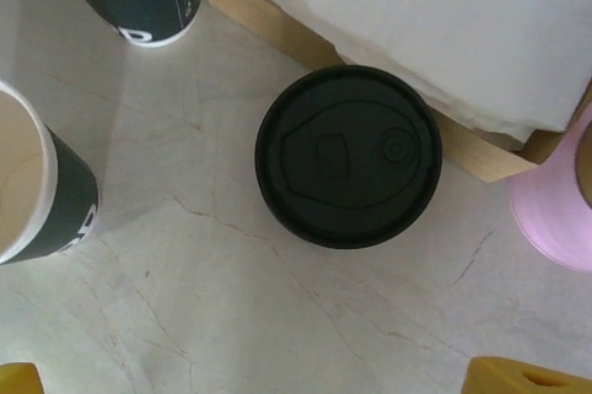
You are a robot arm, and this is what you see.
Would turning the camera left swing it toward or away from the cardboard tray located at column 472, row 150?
away from

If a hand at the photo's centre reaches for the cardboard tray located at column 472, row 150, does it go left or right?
right

